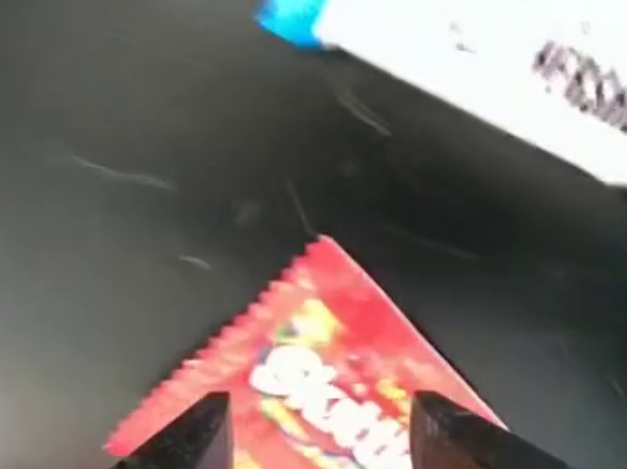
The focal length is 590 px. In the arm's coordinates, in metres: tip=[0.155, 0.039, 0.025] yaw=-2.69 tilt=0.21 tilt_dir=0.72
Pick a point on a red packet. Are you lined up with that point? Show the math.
Red packet: at (312, 428)
Going straight down, the gripper lands at: (344, 349)
Gap right in the picture ≈ -0.006 m
Gap up in the picture ≈ -0.022 m
Picture right, in the arm's axes = (cos(yaw), sin(yaw)) = (cos(-2.69), sin(-2.69)) = (-0.900, -0.436)
Picture up, in the arm's axes = (-sin(yaw), cos(yaw)) = (0.436, -0.900)
Move = gap right × picture right + gap up × picture up = -0.006 × (-0.900, -0.436) + (-0.022) × (0.436, -0.900) = (-0.004, 0.022) m
Target = tip + move = (0.155, 0.039) + (-0.004, 0.022) = (0.151, 0.061) m
Length of the move = √((-0.004)² + 0.022²) = 0.022 m
Lined up (within 0.02 m)? 0.022 ≥ 0.02, so no
